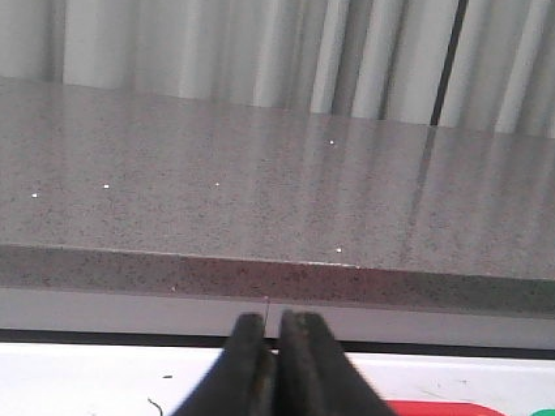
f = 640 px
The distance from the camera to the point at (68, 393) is 51.6 cm.
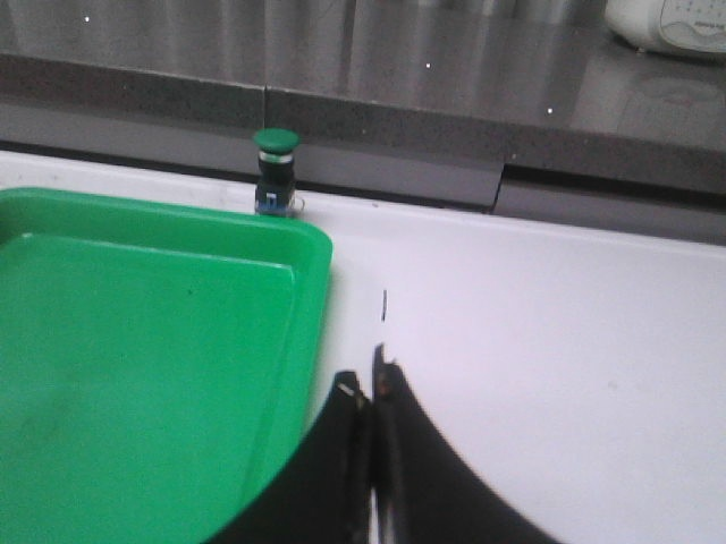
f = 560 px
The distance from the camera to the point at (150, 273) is 40.1 cm.
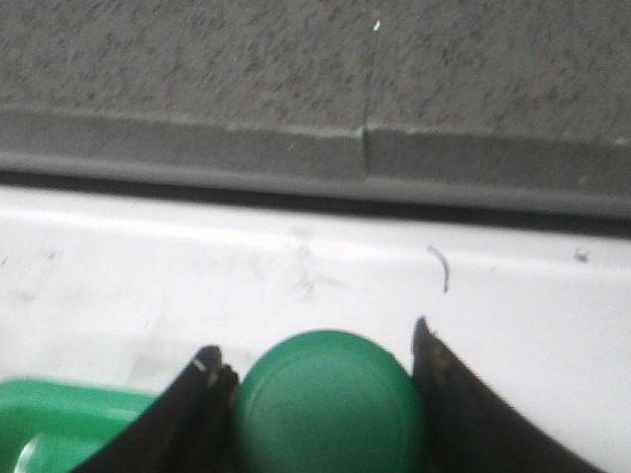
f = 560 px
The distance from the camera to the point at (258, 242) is 31.5 cm.
